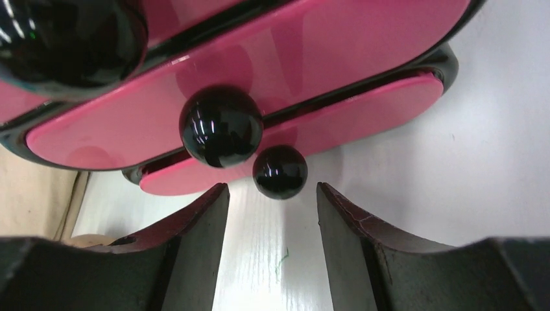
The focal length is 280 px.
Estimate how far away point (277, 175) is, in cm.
14.1
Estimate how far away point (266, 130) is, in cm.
13.4
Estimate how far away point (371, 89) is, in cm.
12.0
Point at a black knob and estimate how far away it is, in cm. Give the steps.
Location: (279, 171)
Edges: (253, 172), (307, 172)
Size in the image = 307 - 253 = 54 px
True size ≈ 2.8 cm
Distance = focal length * true size / size in the image = 280 * 2.8 / 54 = 14.5 cm
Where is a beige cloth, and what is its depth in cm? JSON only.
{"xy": [43, 189], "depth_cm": 24.5}
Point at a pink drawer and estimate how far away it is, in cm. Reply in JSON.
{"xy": [320, 45], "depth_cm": 8.9}
